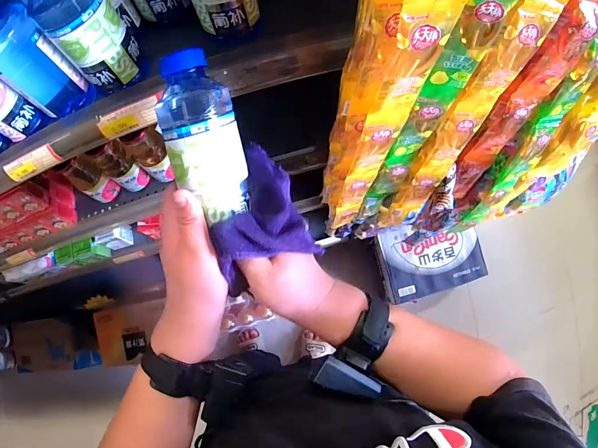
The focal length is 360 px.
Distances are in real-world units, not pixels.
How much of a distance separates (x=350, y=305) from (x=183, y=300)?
0.479 ft

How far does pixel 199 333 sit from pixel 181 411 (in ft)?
0.281

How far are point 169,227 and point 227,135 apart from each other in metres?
0.094

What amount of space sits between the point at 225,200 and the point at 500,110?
29.0 centimetres

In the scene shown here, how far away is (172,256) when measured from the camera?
28.9 centimetres

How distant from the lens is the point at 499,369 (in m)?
0.281

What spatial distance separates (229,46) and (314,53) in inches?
3.81

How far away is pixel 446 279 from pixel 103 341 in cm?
117.8

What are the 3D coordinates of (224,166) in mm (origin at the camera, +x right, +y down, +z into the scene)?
(-62, -48, 294)

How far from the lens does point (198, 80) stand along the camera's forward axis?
0.903ft

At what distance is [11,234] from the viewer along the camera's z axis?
54.4 cm

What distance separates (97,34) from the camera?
0.244m

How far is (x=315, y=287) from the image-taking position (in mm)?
316

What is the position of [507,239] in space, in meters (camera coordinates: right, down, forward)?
(0.744, 0.042, 1.114)

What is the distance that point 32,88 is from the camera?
0.941 ft

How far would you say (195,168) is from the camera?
0.279 m

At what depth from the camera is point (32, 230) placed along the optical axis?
0.561 meters

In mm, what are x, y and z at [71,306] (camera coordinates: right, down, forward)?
(-870, 312, 1148)
